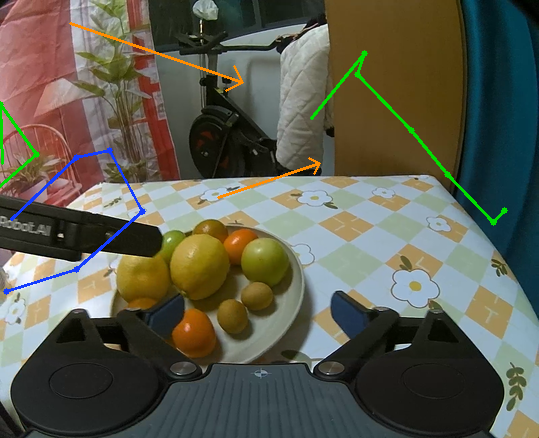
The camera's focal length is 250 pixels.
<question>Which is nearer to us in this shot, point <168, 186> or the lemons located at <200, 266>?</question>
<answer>I'd say the lemons located at <200, 266>.</answer>
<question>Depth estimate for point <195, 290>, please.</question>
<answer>It's roughly 8 in from the lens.</answer>
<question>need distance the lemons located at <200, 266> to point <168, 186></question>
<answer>About 14 in, straight-line.</answer>
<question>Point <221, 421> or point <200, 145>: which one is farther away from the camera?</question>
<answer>That would be point <200, 145>.</answer>
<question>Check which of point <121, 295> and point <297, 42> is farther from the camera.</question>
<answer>That would be point <297, 42>.</answer>
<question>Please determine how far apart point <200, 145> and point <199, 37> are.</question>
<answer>approx 25 in</answer>
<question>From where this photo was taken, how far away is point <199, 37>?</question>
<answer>Maybe 40 in.</answer>
